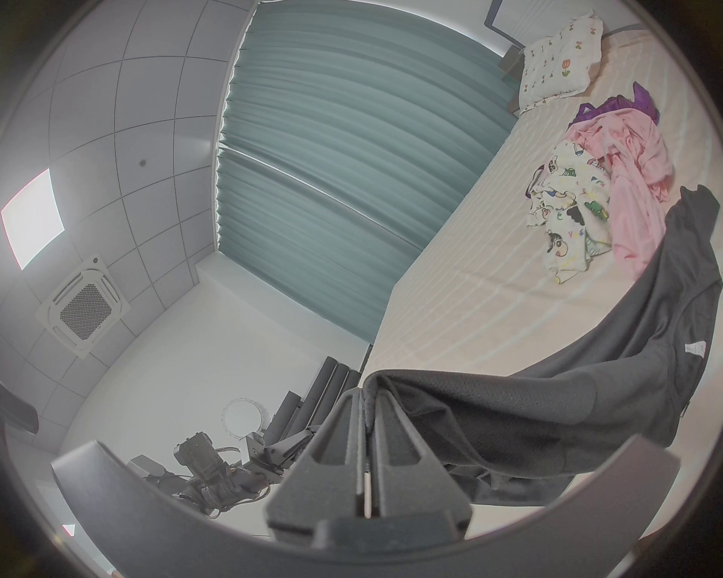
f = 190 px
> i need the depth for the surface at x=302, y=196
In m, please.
1.773 m
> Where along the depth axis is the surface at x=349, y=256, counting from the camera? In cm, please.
205.3 cm
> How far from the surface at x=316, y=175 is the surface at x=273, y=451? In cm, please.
190.4 cm
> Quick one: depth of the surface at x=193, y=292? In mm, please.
2412 mm
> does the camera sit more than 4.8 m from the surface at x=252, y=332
no
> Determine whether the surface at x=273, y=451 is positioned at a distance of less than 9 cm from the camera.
no
